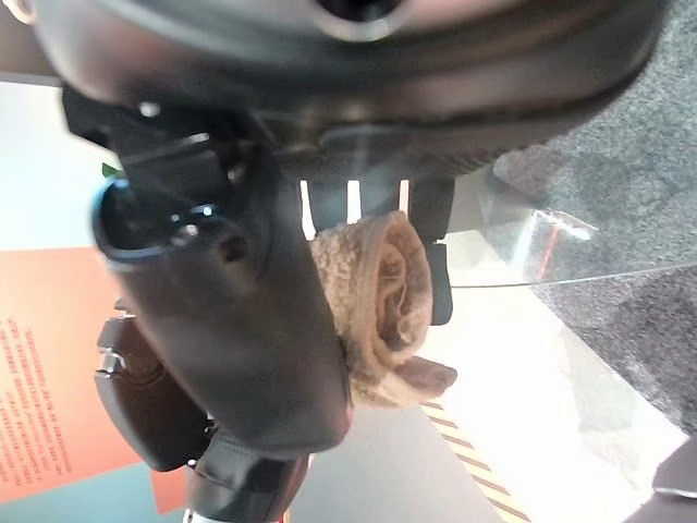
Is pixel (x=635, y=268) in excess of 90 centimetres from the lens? no
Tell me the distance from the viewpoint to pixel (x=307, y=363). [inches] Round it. 3 inches
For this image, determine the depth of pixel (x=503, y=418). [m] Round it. 0.73 metres
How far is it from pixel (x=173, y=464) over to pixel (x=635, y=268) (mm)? 645 millimetres
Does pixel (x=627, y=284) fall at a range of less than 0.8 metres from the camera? yes
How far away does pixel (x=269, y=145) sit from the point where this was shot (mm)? 62 millimetres
